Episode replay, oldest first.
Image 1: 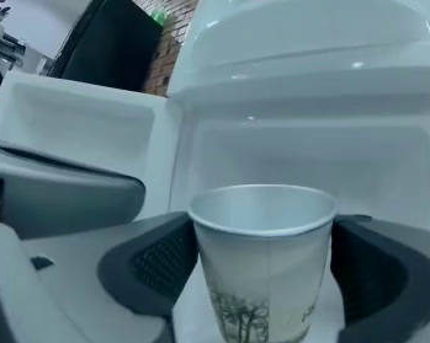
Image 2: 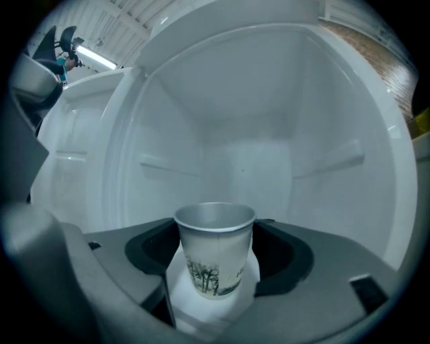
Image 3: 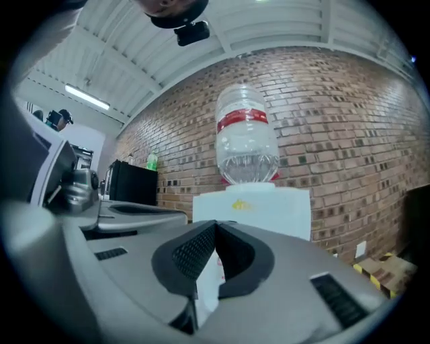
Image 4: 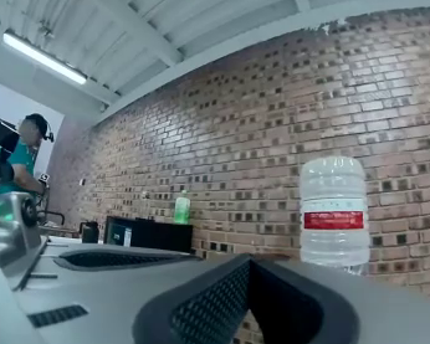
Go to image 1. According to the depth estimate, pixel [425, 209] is 9.2 centimetres from the camera.
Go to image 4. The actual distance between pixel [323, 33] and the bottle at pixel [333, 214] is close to 119.1 centimetres.
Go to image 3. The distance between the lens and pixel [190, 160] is 74.2 centimetres.
